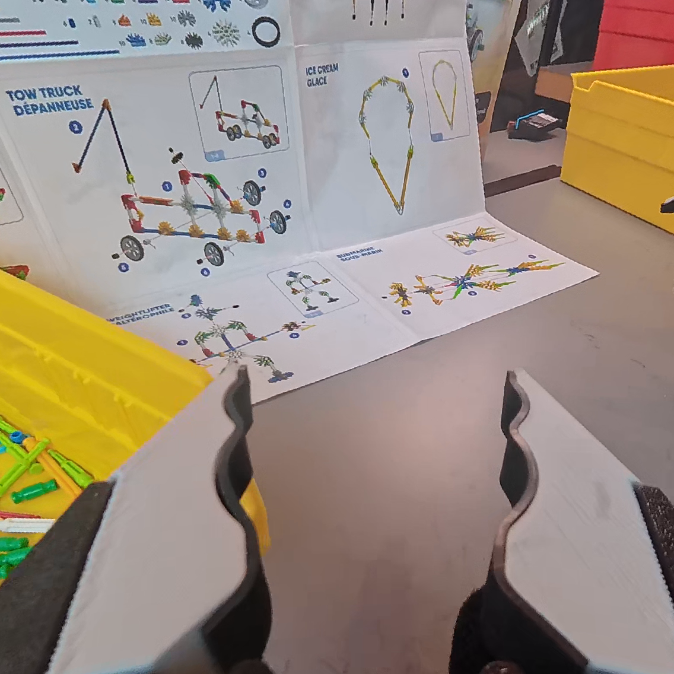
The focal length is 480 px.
<question>For the log: distance between the folded instruction sheet near (184, 96) and the point at (80, 162)?</question>
<answer>Taking depth into account, the folded instruction sheet near (184, 96) and the point at (80, 162) are 3.0 inches apart.</answer>
<question>For the log: distance between the point at (355, 348) and the point at (85, 33)?</question>
<answer>Taking depth into account, the point at (355, 348) and the point at (85, 33) are 9.0 inches apart.</answer>
<question>For the log: distance between the point at (304, 361) and the point at (426, 279)?</question>
<answer>Taking depth into account, the point at (304, 361) and the point at (426, 279) are 5.5 inches apart.</answer>
<question>For the log: distance between the point at (517, 213) and the point at (312, 75)?</question>
<answer>Taking depth into account, the point at (517, 213) and the point at (312, 75) are 9.6 inches apart.</answer>
<question>How far into the scene is the folded instruction sheet near (184, 96), counting from the camera?</question>
<answer>The camera is separated from the folded instruction sheet near (184, 96) by 13.8 inches.</answer>
